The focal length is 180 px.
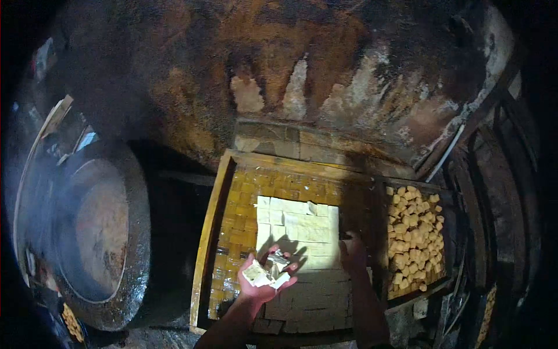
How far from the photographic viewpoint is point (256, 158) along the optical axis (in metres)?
0.598

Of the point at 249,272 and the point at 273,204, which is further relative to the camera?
the point at 273,204

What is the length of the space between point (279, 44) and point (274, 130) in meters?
0.444

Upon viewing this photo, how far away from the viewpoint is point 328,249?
51.9 cm

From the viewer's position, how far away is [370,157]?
91.1 centimetres

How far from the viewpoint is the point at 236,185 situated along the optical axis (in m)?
0.588

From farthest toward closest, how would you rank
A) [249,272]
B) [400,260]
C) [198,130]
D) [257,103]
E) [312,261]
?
[198,130] → [257,103] → [400,260] → [312,261] → [249,272]

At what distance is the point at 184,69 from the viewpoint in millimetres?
621

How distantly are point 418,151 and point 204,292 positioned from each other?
1.459m

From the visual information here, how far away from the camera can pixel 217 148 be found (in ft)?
3.657

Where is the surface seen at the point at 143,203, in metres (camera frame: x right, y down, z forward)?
(-0.568, 0.111, 0.577)

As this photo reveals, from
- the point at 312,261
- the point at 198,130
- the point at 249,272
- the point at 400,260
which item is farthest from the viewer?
the point at 198,130

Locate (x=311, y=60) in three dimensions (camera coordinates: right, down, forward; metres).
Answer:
(0.127, -0.465, 0.596)

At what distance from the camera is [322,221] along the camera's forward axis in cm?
56.0

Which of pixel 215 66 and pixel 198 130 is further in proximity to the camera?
pixel 198 130

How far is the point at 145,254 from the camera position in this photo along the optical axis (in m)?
0.500

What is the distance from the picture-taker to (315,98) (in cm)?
76.2

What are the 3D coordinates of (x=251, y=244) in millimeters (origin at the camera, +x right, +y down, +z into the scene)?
(-87, 203, 507)

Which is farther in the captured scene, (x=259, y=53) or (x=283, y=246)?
(x=259, y=53)

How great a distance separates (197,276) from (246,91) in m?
0.756

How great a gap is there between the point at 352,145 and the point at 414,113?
43.7 centimetres

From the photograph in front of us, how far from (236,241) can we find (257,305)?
21.2 centimetres

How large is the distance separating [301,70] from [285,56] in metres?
0.090
